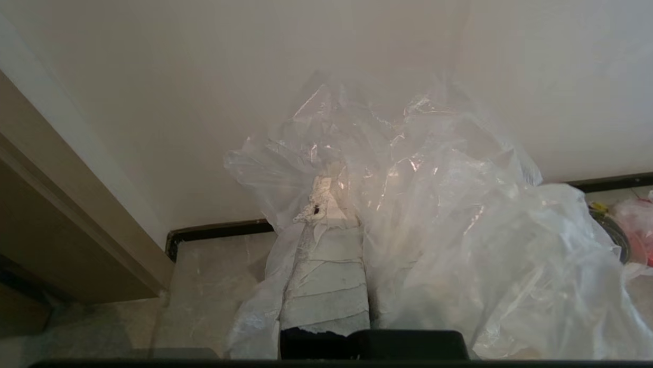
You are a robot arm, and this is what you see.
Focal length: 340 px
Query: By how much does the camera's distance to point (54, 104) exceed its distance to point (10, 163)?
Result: 0.086 meters
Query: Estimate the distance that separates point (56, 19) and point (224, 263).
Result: 0.582 meters
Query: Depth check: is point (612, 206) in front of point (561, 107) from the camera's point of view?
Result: no
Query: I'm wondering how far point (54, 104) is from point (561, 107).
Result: 0.924 meters
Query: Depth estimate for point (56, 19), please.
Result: 0.478 meters
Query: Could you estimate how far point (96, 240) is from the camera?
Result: 0.603 meters
